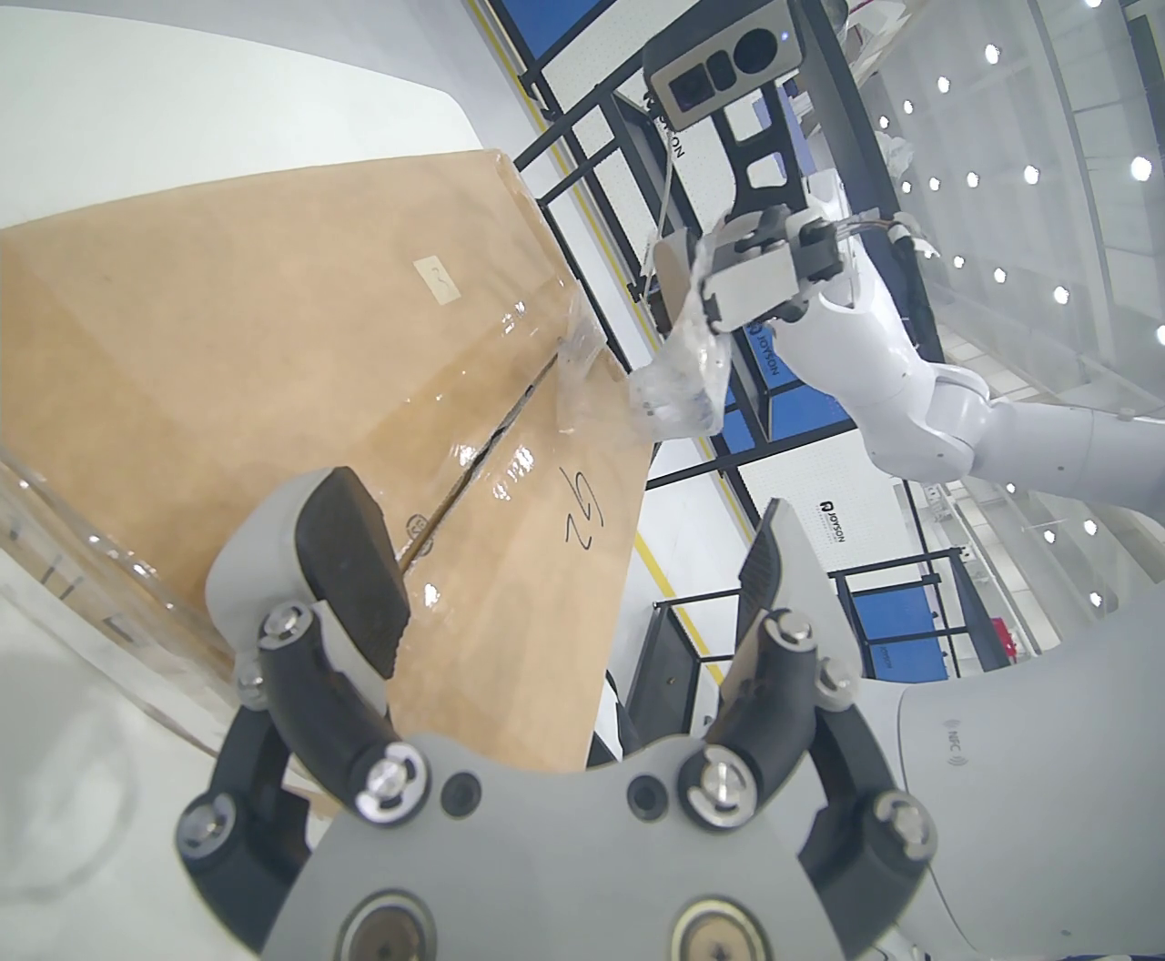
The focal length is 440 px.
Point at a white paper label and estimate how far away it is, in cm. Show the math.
Location: (430, 268)
Opposite edges: (424, 258), (451, 301)
Span in pixels = √((451 - 424)² + (301 - 258)²) = 51 px
Real span ≈ 2.1 cm
Depth = focal length × real span / span in pixels = 440 × 2.1 / 51 = 18.1 cm
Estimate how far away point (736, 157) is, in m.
0.235
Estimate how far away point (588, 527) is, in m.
0.242
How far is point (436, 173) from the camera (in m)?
0.211
